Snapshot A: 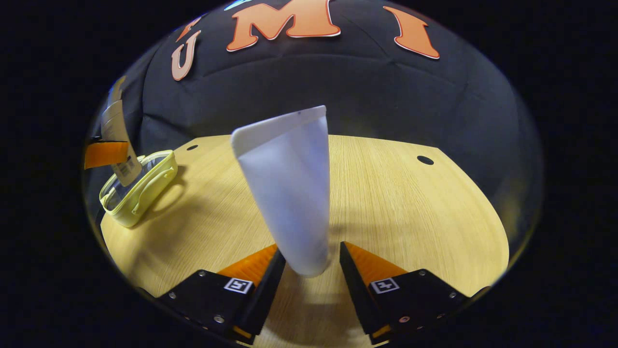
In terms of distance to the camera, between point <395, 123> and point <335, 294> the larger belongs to point <395, 123>.
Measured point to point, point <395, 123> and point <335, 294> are 51 cm apart.
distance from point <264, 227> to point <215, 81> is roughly 59 cm
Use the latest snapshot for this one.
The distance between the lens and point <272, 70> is 35 cm.
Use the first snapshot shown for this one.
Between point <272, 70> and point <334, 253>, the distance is 53 cm.
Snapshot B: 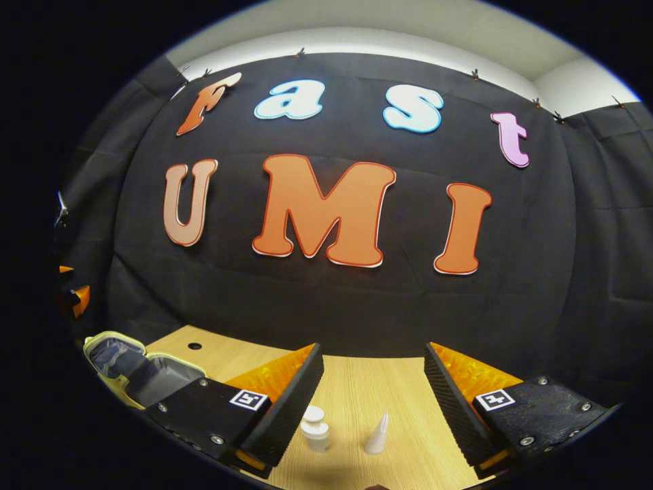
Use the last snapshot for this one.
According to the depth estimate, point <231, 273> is 63 cm from the camera.
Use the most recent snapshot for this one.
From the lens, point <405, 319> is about 60 cm away.
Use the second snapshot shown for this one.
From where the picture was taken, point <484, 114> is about 49 cm away.
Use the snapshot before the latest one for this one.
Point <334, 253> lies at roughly 17 cm from the camera.
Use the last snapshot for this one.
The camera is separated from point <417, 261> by 57 cm.
